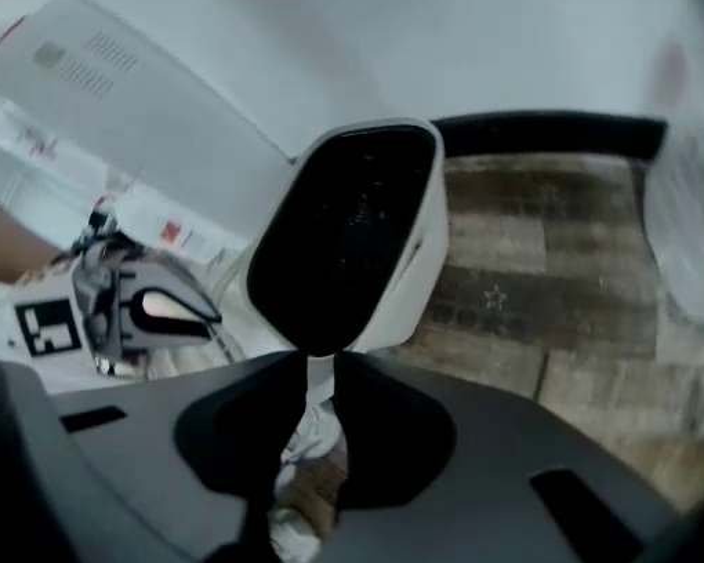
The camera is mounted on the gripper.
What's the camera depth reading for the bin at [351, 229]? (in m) 0.275
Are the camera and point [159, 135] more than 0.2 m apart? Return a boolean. True
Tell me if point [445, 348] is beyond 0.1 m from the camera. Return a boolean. True
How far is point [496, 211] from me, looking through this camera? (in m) 0.328
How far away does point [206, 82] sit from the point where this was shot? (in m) 0.264
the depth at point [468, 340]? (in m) 0.309
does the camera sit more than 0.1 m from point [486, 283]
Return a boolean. True
